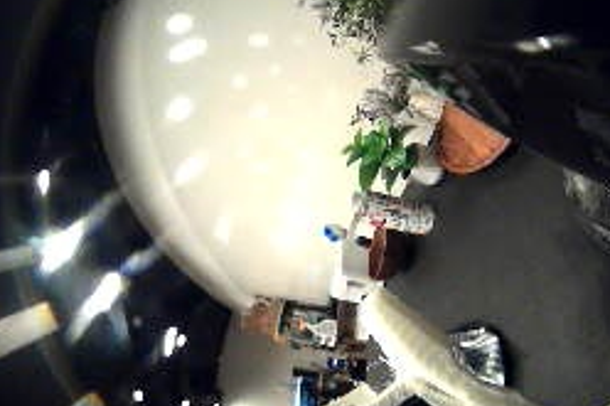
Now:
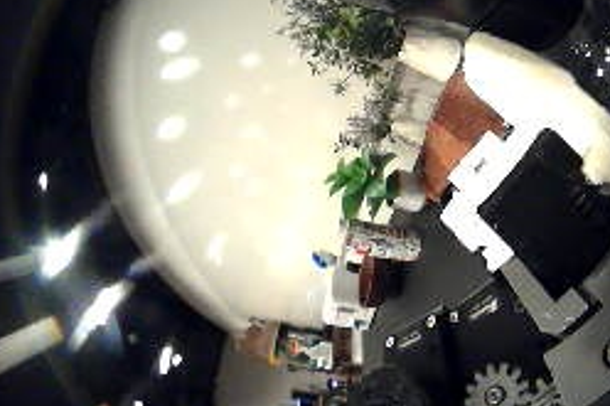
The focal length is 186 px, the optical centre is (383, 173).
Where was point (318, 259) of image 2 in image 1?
[329, 233]
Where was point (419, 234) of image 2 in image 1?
[433, 208]
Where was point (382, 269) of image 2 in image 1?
[394, 242]
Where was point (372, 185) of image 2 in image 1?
[391, 156]
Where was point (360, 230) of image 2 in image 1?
[376, 200]
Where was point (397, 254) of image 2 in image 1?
[411, 226]
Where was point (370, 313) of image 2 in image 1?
[378, 287]
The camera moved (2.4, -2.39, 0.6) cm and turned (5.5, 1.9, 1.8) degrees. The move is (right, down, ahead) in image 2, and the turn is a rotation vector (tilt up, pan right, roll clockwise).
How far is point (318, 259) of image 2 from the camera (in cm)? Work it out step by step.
In image 1: (329, 233)
Lens distortion: too large to triangulate
Depth: about 59.1 cm
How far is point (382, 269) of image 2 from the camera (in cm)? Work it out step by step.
In image 1: (394, 242)
Lens distortion: too large to triangulate
Depth: about 45.0 cm
